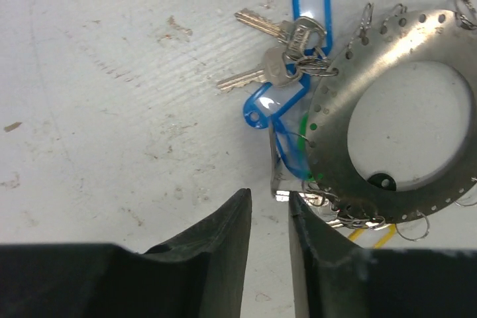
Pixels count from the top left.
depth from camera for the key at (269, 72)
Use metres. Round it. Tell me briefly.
That's 0.18 metres.

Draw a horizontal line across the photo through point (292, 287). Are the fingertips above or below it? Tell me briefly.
The fingertips appear above point (292, 287) in the photo.

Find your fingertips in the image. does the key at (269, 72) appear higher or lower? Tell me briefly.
In the image, the key at (269, 72) appears higher than the fingertips.

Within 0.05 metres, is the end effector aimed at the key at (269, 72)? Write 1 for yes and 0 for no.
1

